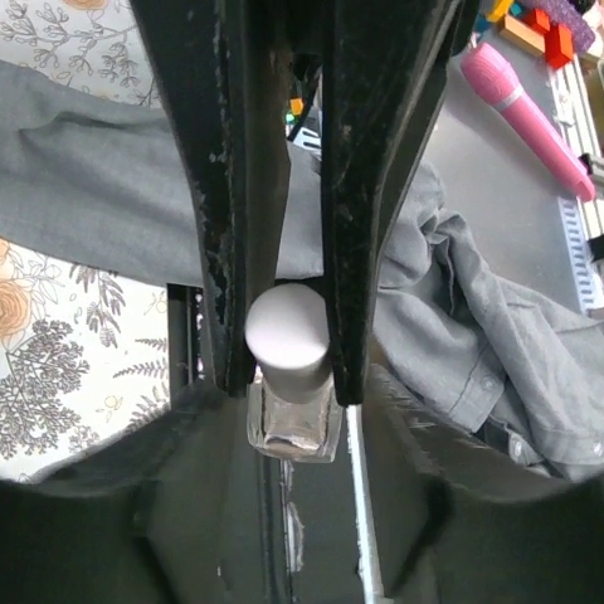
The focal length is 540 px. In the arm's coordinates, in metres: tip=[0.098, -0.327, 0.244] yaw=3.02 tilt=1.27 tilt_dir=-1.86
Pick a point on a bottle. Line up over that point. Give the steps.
Bottle: pixel (295, 422)
Spot straight below the gripper: (123, 449)
Offset right in the picture ≈ -0.013 m, after correcting for the viewing angle (in raw pixels, the point is right of the landing spot)
Offset up in the picture ≈ -0.017 m, after correcting for the viewing angle (in raw pixels, the point is above the landing spot)
Picture right, in the arm's axes = (cos(yaw), sin(yaw)) = (cos(3.02), sin(3.02)) = (-0.993, 0.121)
Picture up, in the arm's axes = (-sin(yaw), cos(yaw)) = (-0.121, -0.993)
Move = offset right × picture right + offset up × picture up = -0.013 × (-0.993, 0.121) + (-0.017) × (-0.121, -0.993) = (0.015, 0.015) m
Goal = tip + move = (0.098, -0.327) + (0.015, 0.015) = (0.113, -0.312) m
Length of the move = √(0.015² + 0.015²) = 0.021 m
Lined up before moving (within 0.02 m)? 0.021 ≥ 0.02, so no
